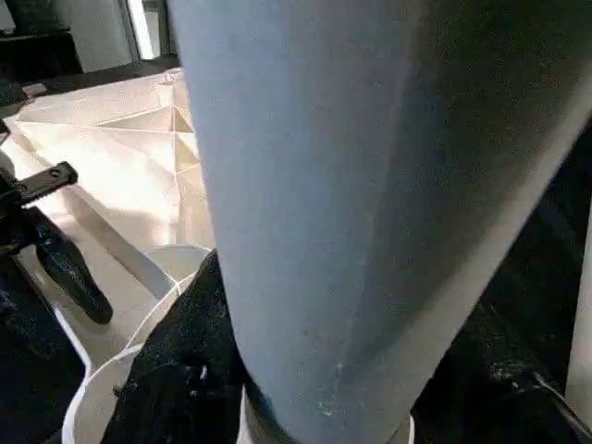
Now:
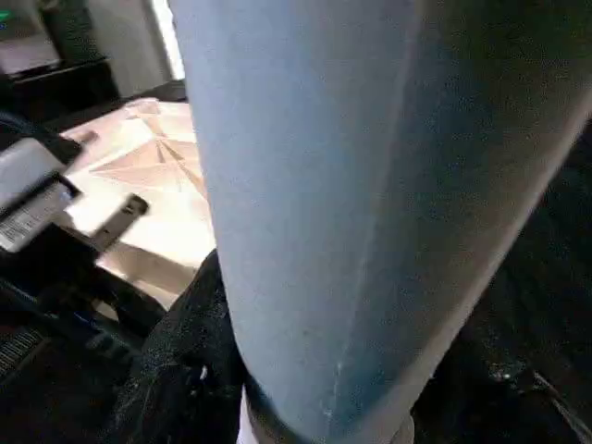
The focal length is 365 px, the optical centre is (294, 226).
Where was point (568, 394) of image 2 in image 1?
hidden
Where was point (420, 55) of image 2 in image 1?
on the gripper
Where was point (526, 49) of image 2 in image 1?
on the gripper
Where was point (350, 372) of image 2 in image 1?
on the gripper
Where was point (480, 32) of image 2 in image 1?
on the gripper
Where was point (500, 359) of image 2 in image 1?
on the gripper
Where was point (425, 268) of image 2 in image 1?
on the gripper
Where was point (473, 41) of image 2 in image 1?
on the gripper
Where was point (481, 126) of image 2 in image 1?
on the gripper
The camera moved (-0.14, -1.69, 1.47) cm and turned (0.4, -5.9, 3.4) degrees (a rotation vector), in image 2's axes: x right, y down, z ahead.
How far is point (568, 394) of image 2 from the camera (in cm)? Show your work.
Same point in image 1: hidden, so can't triangulate
Estimated depth ≈ 19.4 cm
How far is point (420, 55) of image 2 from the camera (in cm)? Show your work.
Same point in image 1: it moves with the camera, so can't triangulate
Estimated depth ≈ 3.3 cm
